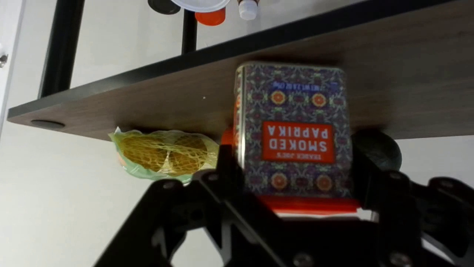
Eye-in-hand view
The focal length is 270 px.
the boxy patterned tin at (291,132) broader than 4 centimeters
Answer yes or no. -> Yes
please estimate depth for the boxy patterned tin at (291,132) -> It's 13.4 centimeters away.
